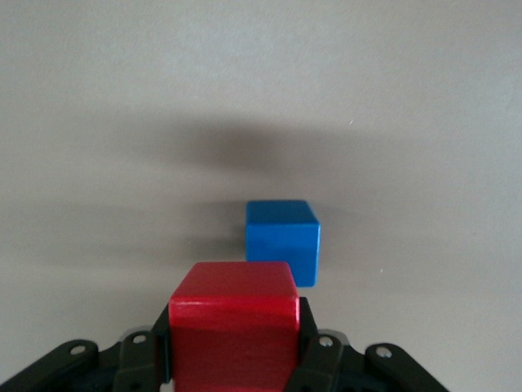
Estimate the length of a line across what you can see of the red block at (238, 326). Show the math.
Actual size: about 5.1 cm
Edge pixels: (170, 326), (298, 326)
Apparent size = 298 - 170 = 128 px
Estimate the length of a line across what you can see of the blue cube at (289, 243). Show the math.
Actual size: about 4.9 cm
Edge pixels: (245, 243), (319, 243)
Apparent size = 319 - 245 = 74 px
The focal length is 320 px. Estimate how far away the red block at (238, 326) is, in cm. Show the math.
Depth = focal length * actual size / apparent size = 320 * 5.1 / 128 = 12.8 cm
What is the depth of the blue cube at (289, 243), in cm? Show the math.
Depth = focal length * actual size / apparent size = 320 * 4.9 / 74 = 21.2 cm
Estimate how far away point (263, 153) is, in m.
0.240
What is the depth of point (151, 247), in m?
0.261
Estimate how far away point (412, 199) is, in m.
0.258
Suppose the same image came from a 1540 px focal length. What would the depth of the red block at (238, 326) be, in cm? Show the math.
Depth = focal length * actual size / apparent size = 1540 * 5.1 / 128 = 61.4 cm
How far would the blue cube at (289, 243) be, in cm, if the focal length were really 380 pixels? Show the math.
Depth = focal length * actual size / apparent size = 380 * 4.9 / 74 = 25.2 cm
